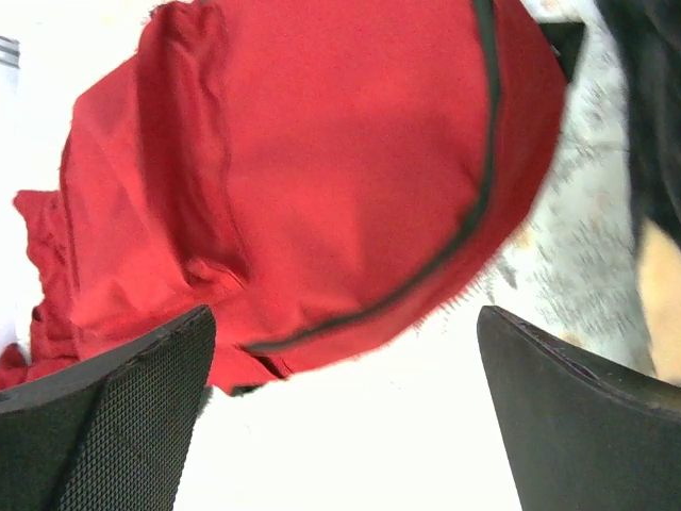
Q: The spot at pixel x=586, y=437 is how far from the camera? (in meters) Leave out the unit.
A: 0.081
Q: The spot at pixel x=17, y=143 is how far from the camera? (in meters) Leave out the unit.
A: 0.720
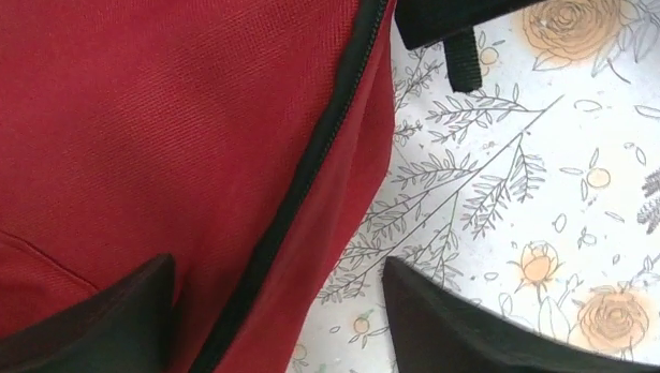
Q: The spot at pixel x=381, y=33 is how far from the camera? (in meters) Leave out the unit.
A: 0.145
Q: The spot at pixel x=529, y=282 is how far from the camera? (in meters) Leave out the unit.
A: 0.226
